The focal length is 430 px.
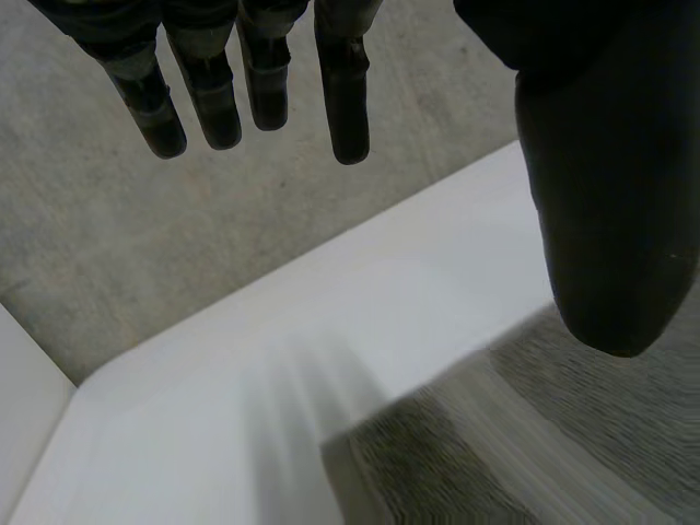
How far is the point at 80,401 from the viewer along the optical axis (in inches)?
19.25

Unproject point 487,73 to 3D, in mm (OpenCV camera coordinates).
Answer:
(197, -278, 616)

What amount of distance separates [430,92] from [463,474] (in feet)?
1.694

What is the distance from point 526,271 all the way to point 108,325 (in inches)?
19.70

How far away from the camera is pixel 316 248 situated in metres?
0.602

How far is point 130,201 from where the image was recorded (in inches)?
20.33

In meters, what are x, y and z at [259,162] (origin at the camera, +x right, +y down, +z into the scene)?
(-0.117, -0.134, 0.552)

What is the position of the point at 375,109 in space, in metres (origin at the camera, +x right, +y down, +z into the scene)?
(0.033, -0.212, 0.580)

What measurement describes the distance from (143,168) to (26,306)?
0.217 metres

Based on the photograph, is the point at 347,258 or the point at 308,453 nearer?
the point at 308,453

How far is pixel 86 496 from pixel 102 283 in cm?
27.2

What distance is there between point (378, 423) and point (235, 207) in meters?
0.374

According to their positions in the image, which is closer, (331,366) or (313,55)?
(331,366)

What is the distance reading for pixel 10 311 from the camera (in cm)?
50.5

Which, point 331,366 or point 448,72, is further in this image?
point 448,72

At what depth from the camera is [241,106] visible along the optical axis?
52.6 cm

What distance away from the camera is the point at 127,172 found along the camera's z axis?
507mm

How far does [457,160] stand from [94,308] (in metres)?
0.537

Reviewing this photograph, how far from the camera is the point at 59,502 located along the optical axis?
34.3cm

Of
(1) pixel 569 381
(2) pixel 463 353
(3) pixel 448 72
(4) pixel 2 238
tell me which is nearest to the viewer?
(1) pixel 569 381

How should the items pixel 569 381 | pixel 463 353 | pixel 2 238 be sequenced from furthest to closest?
pixel 2 238 → pixel 463 353 → pixel 569 381

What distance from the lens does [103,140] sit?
490 millimetres

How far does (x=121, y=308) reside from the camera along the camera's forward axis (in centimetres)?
54.7
